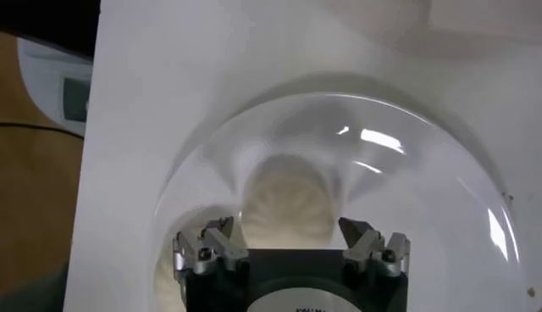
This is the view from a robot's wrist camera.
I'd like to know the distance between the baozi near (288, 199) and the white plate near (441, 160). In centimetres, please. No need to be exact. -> They're about 13 cm apart.
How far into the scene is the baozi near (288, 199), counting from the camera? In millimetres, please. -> Its depth is about 217 mm.
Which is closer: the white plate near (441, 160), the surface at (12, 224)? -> The white plate near (441, 160) is closest.
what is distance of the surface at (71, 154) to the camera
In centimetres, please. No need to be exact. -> Approximately 108 cm.
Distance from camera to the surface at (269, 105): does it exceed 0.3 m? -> No
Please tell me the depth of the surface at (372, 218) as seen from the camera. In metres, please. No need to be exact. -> It's 0.25 m away.
